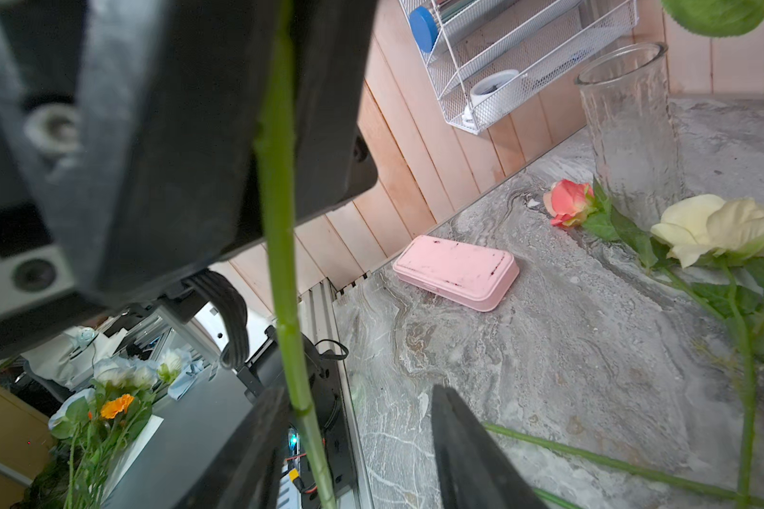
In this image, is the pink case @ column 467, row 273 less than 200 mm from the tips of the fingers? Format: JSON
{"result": false}
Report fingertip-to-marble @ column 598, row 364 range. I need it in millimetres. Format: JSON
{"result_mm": 339}
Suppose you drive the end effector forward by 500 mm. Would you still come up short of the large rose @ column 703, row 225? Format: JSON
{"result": false}
